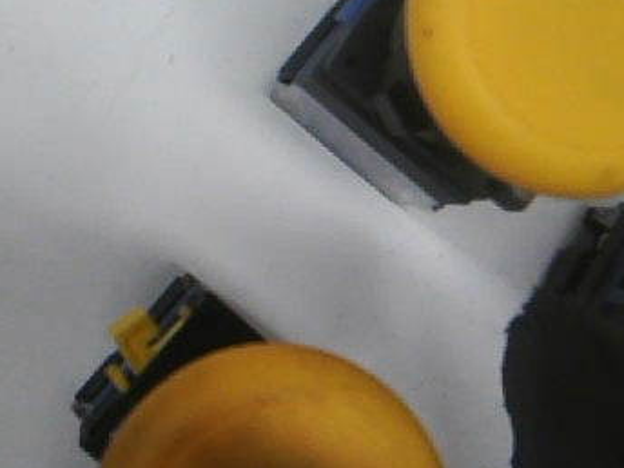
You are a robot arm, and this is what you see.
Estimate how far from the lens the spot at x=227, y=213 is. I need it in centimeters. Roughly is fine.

17

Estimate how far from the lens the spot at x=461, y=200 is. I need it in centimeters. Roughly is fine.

15

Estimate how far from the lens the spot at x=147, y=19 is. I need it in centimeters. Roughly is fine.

16

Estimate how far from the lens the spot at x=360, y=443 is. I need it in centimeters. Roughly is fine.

9

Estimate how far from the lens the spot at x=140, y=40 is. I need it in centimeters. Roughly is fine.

16

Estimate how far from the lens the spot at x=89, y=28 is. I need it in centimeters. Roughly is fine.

16

